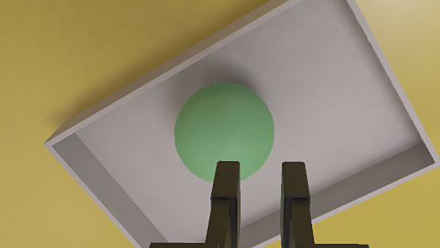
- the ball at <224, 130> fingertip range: 6 cm
